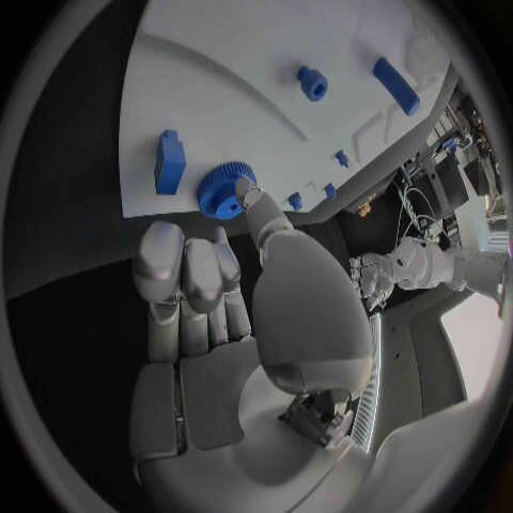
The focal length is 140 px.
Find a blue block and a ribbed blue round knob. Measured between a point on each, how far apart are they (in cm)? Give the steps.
Blue block: at (171, 162), depth ~ 5.9 cm
Ribbed blue round knob: at (216, 195), depth ~ 12.0 cm
Offset in the image plane ~ 1.0 cm
Depth offset = 12.0 - 5.9 = 6.1 cm
Straight-line distance = sqrt(offset in the image plane**2 + depth offset**2) = sqrt(1.0**2 + 6.1**2) = 6.2 cm
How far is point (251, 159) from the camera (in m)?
0.121
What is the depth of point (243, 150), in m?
0.107
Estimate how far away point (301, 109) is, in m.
0.085
